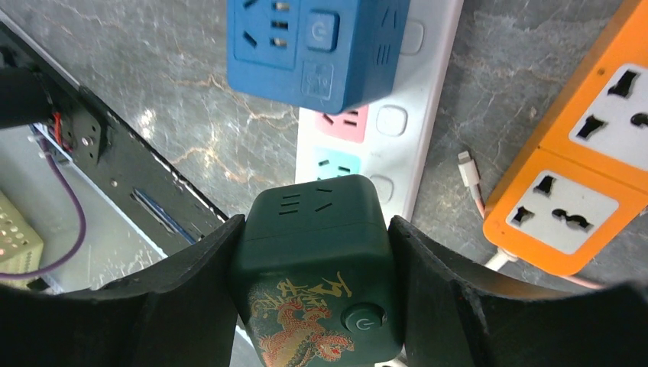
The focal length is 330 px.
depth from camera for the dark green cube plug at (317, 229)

Approx. 11.5 centimeters

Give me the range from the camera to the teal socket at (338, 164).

Approx. 20.5 centimeters

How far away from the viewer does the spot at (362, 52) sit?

Approx. 12.3 centimeters

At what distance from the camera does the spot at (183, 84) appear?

Approx. 28.5 centimeters

